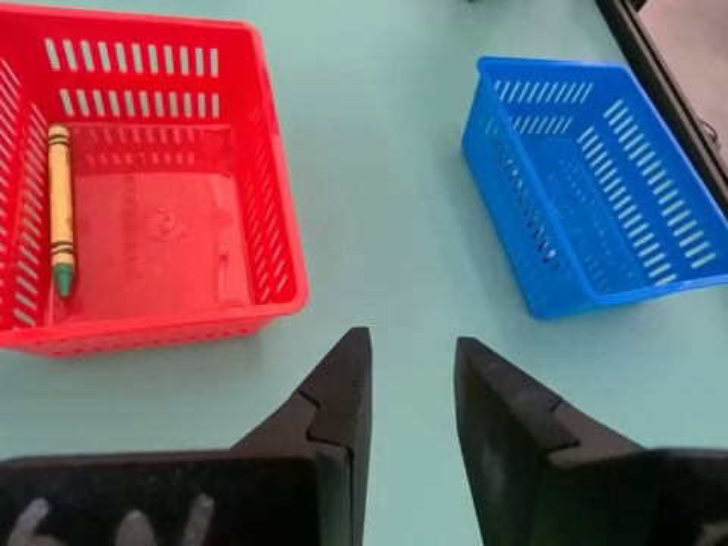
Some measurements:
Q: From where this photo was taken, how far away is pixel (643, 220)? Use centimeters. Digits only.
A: 30.3
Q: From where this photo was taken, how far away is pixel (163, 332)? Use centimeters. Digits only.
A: 18.0
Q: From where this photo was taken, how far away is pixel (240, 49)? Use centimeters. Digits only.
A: 24.0
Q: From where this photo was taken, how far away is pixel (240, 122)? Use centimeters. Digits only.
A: 26.0
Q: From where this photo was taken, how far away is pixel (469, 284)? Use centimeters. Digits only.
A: 27.3
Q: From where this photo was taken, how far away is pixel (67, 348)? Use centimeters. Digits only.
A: 18.2
